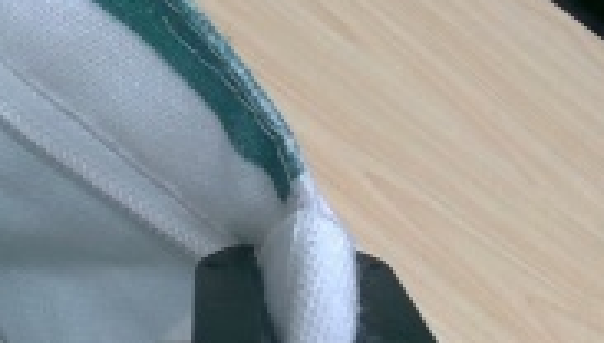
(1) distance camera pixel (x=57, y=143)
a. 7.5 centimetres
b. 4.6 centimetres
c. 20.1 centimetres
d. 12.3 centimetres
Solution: d
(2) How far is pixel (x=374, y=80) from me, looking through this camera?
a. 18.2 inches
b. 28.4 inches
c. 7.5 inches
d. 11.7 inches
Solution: d
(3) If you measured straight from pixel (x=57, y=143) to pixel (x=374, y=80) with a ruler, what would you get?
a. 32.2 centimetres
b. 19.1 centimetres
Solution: b
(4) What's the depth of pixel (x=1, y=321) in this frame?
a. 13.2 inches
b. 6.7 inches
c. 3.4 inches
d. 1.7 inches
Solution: b
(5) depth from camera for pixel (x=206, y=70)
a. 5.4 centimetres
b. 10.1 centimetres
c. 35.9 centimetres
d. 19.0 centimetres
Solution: b
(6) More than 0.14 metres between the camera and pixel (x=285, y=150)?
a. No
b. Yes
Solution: a
